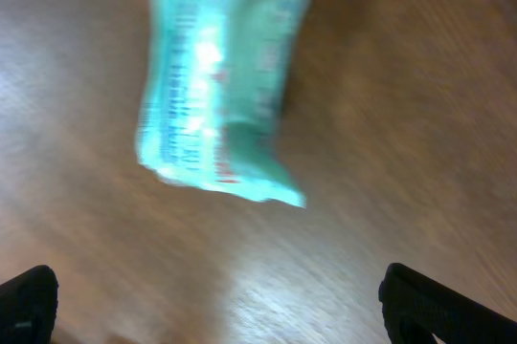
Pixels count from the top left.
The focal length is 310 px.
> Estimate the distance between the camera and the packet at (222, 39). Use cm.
10.0 centimetres
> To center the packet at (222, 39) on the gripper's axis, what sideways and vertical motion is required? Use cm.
left by 0.2 centimetres, up by 6.7 centimetres
